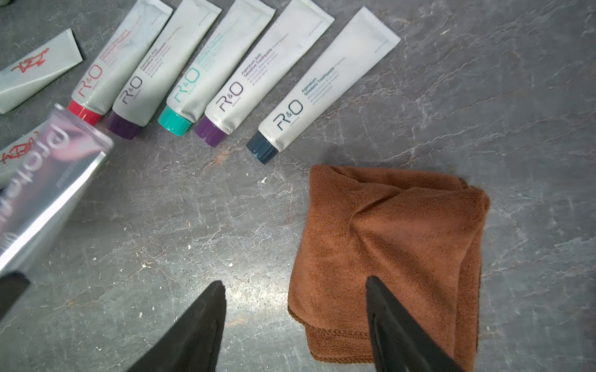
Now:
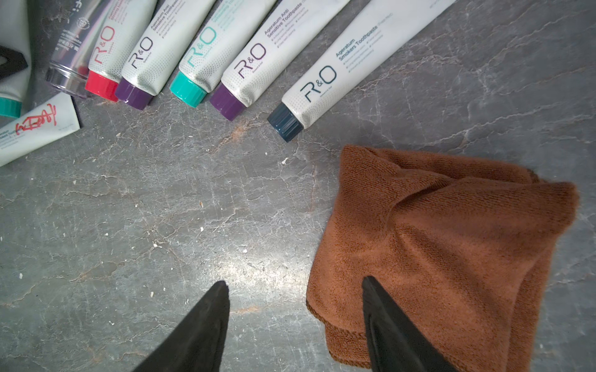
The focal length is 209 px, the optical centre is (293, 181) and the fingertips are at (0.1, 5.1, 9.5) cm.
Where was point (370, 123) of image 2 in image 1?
[335, 145]
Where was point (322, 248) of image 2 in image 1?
[299, 256]
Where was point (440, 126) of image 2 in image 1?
[391, 145]
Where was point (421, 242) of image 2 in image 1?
[379, 245]
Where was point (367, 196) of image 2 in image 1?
[331, 208]
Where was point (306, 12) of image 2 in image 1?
[275, 56]
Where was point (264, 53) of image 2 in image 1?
[242, 90]
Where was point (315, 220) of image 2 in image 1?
[293, 231]
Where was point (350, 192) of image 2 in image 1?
[318, 205]
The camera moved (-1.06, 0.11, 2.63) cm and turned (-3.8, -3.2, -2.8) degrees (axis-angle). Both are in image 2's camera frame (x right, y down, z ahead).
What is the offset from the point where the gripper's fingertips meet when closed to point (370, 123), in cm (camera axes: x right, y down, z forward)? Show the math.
In image 1: (335, 145)
Lens distortion: small
With the camera's turn undone = (335, 145) rotated by (3.8, 3.2, 2.8) degrees = (350, 132)
Disparity in x = 350 - 370 = -20 px
Pixels from centre = 350 - 293 = 57 px
Depth = (focal length × move right - pixels from centre × move ahead) / disparity = (209 × (-1.06) - 57 × 2.63) / (-20) = (-221.54 - 149.91) / (-20) = -371.45 / (-20) = 18.6 cm
Right of the camera ≈ 6.8 cm
Down from the camera ≈ -4.8 cm
Offset = (right, down, depth) - fingertips = (6.8, -4.8, 18.6) - (0.1, 5.1, 9.5) = (6.7, -9.9, 9.1) cm
Would closing now pinch that exact spot? no
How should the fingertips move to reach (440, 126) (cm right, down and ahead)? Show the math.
In image 1: (391, 145)
Lens distortion: small
With the camera's turn undone = (391, 145) rotated by (3.8, 3.2, 2.8) degrees = (409, 135)
Disparity in x = 409 - 440 = -31 px
Pixels from centre = 409 - 293 = 116 px
Depth = (focal length × move right - pixels from centre × move ahead) / disparity = (209 × (-1.06) - 116 × 2.63) / (-31) = (-221.54 - 305.08) / (-31) = -526.62 / (-31) = 17.0 cm
Right of the camera ≈ 11.9 cm
Down from the camera ≈ -4.2 cm
Offset = (right, down, depth) - fingertips = (11.9, -4.2, 17.0) - (0.1, 5.1, 9.5) = (11.8, -9.3, 7.5) cm
Would closing now pinch that exact spot? no
